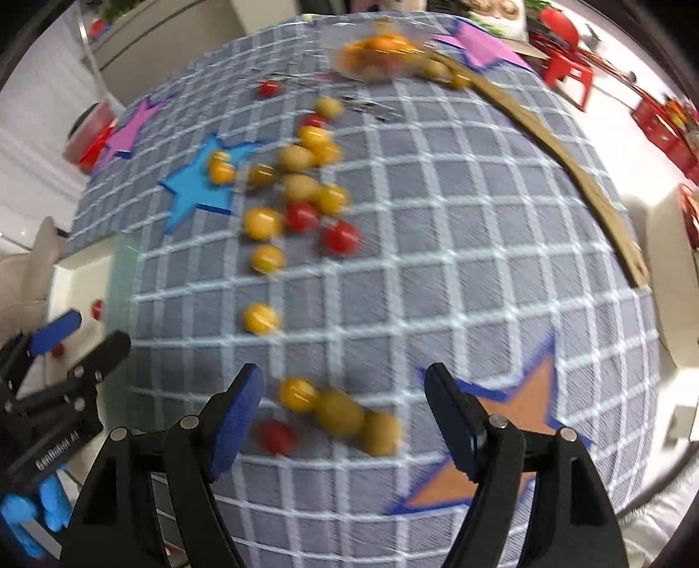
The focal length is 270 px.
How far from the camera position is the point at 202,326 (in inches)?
7.23

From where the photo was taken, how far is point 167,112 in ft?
0.922

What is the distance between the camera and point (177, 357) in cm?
18.2

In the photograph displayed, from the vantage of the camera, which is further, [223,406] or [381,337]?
[381,337]

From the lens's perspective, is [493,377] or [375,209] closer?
[493,377]

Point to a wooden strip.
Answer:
(568, 166)

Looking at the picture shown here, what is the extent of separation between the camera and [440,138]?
188mm

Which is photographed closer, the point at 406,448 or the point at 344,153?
the point at 406,448

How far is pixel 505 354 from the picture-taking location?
0.484ft

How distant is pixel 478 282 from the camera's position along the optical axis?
0.160 m

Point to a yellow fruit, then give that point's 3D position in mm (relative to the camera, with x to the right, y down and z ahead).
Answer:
(298, 394), at (-26, 56, 148)

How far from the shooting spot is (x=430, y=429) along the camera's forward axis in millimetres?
145

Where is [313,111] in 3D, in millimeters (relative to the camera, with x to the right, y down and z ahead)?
(-30, -183, 217)

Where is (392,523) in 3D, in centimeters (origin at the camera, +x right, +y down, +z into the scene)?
(3.3, 15.2, 13.1)

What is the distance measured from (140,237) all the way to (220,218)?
0.112 m

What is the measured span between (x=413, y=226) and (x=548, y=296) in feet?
0.364

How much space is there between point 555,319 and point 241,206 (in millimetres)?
256

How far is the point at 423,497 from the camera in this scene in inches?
5.25

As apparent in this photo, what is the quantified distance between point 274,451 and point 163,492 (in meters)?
0.154
